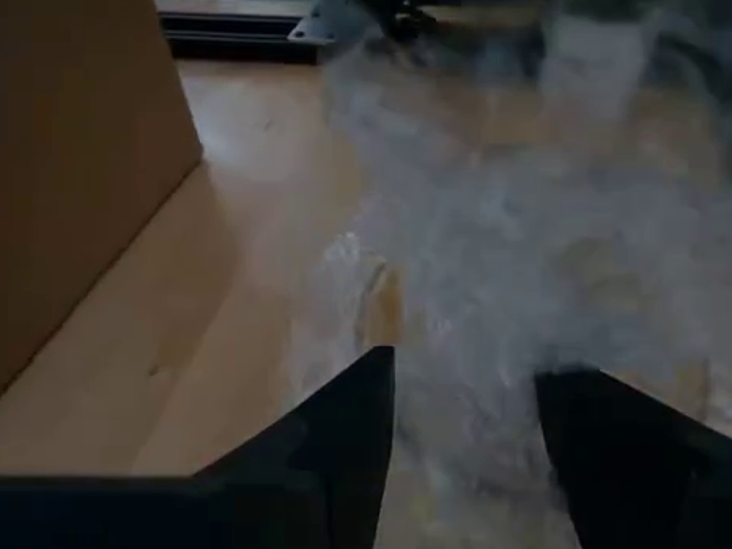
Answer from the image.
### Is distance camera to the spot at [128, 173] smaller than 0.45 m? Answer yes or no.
Yes.

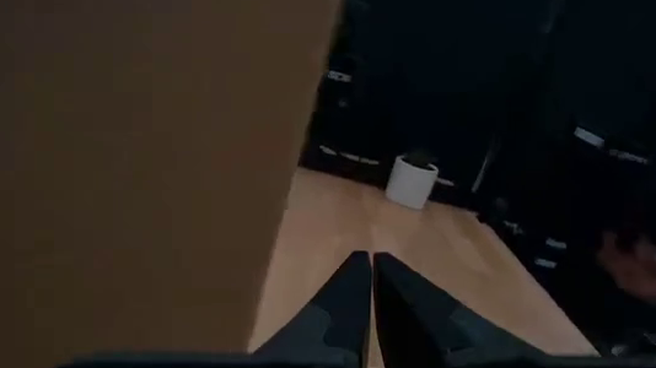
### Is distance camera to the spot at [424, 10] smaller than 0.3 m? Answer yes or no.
No.

